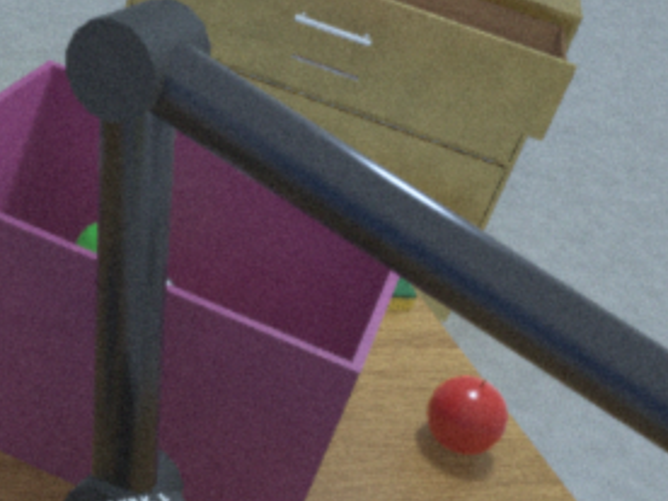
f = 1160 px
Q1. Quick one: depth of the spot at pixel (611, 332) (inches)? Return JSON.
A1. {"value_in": 24.8}

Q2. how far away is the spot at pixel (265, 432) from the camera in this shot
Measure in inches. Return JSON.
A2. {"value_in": 35.5}

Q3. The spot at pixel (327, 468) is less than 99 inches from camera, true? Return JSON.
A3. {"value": true}

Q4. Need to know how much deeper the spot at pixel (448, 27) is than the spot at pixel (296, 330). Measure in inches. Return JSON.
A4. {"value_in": 31.7}

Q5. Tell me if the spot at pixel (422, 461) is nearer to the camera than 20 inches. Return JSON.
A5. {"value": false}

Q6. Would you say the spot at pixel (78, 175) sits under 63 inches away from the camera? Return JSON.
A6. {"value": true}

